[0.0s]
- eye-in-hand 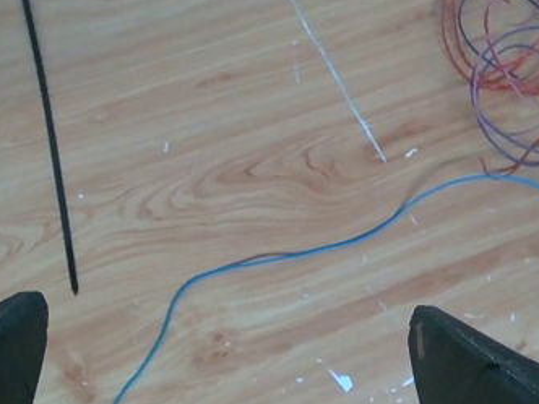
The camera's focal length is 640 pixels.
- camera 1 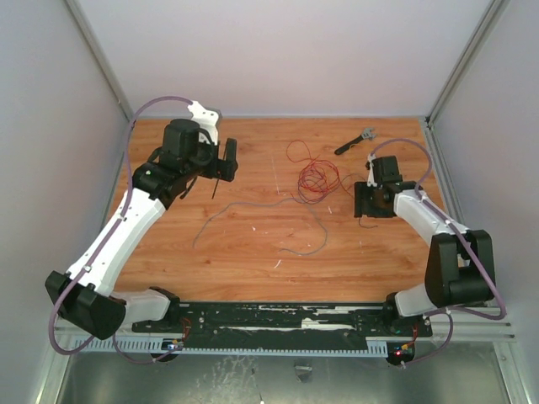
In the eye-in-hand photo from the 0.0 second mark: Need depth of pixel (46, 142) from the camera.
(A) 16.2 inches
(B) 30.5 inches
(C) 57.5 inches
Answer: A
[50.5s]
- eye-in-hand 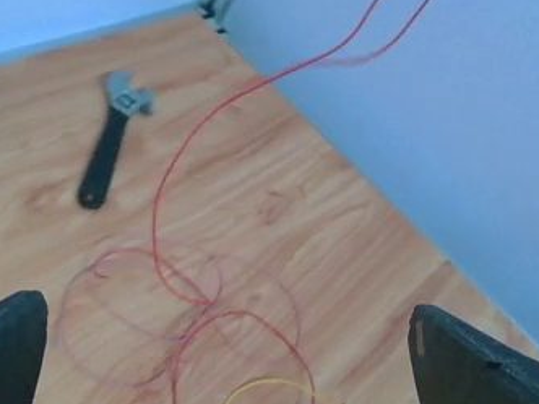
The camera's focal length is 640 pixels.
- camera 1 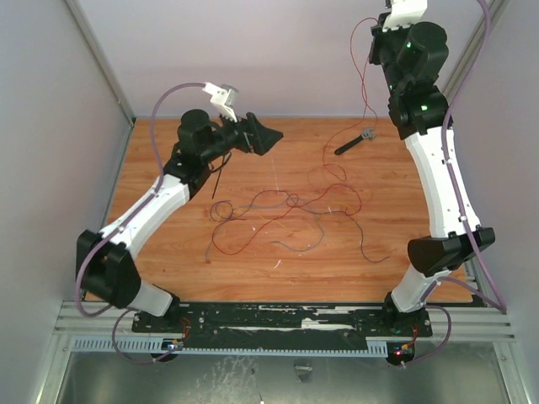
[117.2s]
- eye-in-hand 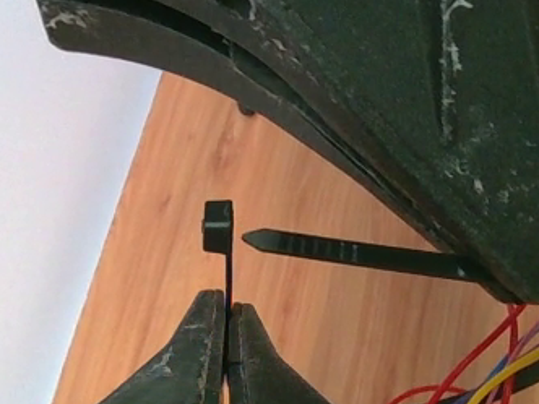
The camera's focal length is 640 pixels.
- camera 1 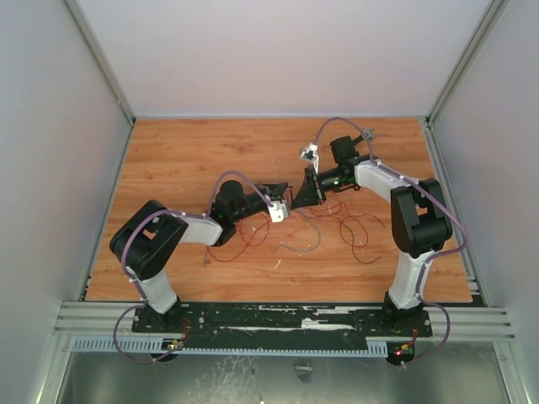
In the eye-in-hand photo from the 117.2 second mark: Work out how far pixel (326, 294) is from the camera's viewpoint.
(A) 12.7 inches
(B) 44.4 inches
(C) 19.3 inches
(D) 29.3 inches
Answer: A
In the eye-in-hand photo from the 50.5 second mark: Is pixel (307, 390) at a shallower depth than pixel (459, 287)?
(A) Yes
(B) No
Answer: A
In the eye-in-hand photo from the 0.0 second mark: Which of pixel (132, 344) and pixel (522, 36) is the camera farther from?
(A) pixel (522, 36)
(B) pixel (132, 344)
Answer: A
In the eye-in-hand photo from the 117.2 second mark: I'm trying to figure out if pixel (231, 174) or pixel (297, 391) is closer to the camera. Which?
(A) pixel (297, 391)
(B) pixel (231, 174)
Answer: A
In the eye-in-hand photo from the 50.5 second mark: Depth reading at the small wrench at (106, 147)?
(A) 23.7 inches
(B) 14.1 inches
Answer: A
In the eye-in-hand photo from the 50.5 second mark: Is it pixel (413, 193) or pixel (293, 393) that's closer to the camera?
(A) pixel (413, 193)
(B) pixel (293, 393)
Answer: B
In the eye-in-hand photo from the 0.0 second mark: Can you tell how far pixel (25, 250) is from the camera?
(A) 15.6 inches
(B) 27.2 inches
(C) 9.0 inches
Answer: A
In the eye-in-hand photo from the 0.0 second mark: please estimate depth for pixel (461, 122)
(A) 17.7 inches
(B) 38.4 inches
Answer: A
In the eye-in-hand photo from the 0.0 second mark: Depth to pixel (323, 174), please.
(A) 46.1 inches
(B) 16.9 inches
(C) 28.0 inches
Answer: B
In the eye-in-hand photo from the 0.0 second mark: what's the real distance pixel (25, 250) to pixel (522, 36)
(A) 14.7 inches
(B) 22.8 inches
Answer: A
